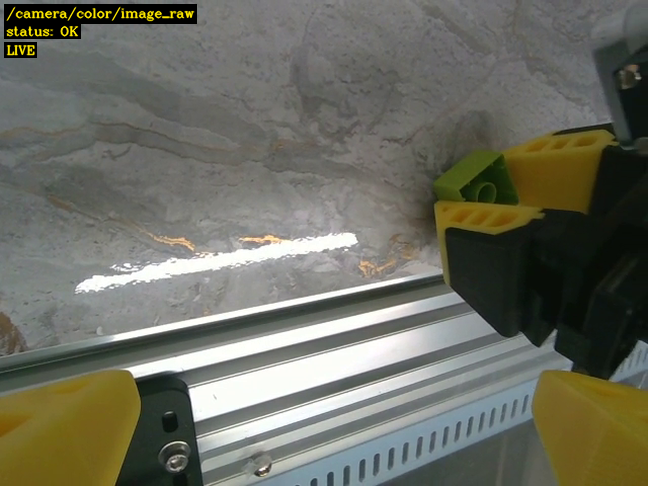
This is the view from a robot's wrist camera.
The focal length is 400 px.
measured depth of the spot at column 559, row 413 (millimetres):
83
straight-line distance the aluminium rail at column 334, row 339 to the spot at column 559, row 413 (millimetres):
139
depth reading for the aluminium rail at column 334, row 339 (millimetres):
213
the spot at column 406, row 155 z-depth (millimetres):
198
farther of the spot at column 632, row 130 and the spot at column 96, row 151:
spot at column 96, row 151
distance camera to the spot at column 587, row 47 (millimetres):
228
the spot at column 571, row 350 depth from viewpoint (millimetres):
142
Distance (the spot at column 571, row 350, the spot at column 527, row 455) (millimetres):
248
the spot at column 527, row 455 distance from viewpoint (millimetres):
331
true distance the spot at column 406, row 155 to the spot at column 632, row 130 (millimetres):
99
